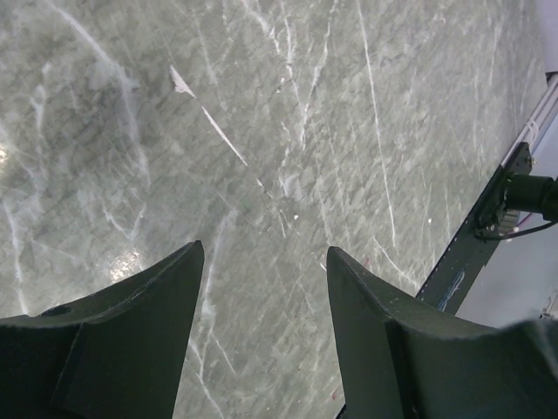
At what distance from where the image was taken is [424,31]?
41.4 centimetres

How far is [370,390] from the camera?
0.080 m

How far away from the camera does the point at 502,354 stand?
3.8 cm

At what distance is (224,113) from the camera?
0.282 meters

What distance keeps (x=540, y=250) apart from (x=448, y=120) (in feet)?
1.726

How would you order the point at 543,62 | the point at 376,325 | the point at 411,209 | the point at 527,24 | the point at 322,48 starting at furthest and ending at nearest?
the point at 543,62, the point at 527,24, the point at 411,209, the point at 322,48, the point at 376,325

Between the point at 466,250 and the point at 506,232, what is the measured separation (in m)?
0.128

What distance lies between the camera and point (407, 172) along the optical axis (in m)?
0.438

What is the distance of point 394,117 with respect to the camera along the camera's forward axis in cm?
40.6

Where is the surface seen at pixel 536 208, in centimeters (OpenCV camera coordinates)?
(42.0, -0.6, 54.7)

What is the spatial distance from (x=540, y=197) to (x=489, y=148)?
10.8cm

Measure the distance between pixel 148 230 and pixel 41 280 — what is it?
76 mm

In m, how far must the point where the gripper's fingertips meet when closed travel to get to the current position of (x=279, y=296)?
0.210

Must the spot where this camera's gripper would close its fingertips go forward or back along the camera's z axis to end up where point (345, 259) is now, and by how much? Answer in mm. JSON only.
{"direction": "back", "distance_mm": 26}

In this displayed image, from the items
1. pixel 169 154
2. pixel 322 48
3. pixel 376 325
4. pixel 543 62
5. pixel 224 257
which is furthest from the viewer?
pixel 543 62

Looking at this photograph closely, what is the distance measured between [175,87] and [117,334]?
223mm

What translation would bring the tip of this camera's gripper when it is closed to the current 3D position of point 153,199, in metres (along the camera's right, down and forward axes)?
(-0.089, -0.027, 0.111)

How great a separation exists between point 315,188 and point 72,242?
0.722 feet

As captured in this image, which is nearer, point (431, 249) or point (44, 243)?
point (44, 243)

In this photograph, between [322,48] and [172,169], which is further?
[322,48]

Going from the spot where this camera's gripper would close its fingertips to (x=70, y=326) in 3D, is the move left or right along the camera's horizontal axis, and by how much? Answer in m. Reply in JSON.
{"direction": "left", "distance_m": 0.030}

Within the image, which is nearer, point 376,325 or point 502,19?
point 376,325

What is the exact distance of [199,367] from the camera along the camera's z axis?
0.308m

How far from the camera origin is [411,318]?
7.4 centimetres

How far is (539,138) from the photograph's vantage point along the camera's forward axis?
26.07 inches

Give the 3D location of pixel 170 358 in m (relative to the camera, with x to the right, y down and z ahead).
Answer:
(-0.034, 0.047, 0.109)

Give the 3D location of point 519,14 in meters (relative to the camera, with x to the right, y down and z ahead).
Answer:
(0.387, -0.316, 0.542)
